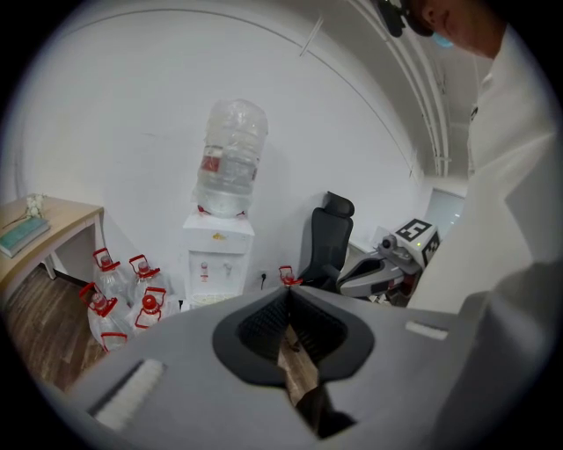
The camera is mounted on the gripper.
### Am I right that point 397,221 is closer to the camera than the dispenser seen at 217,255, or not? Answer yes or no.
No.

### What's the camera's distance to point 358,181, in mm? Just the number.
1171

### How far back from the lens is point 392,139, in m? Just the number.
1.295

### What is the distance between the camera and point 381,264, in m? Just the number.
0.195

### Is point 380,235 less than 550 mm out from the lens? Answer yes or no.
No.

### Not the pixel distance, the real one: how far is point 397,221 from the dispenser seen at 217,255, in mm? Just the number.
2597

